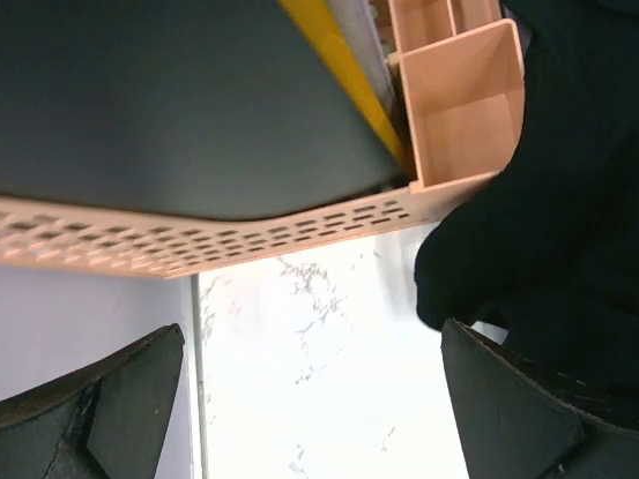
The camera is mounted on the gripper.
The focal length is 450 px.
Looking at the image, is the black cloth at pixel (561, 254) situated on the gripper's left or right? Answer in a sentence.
The answer is right.
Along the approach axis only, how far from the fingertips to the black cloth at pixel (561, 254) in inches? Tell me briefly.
4.5 in in the pointing direction.
